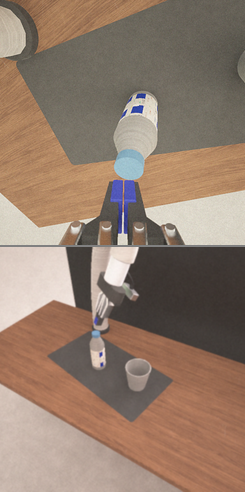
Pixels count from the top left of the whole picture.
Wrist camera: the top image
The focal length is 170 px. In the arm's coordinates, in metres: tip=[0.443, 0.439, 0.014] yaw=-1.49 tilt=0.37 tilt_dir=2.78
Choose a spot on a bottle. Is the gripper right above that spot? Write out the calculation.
Bottle: pixel (136, 134)
Where the gripper would land: (130, 162)
Offset right in the picture ≈ 0.001 m
Offset up in the picture ≈ 0.010 m
Picture right, in the arm's axes = (cos(yaw), sin(yaw)) = (cos(-1.49), sin(-1.49)) = (0.081, -0.997)
Picture up, in the arm's axes = (-sin(yaw), cos(yaw)) = (0.997, 0.081)
Move = offset right × picture right + offset up × picture up = 0.001 × (0.081, -0.997) + 0.010 × (0.997, 0.081) = (0.010, 0.000) m
Goal = tip + move = (0.443, 0.439) + (0.010, 0.000) = (0.453, 0.439) m
Distance to move = √(0.010² + 0.000²) = 0.010 m
Lined up (within 0.02 m)? 0.010 < 0.02, so yes
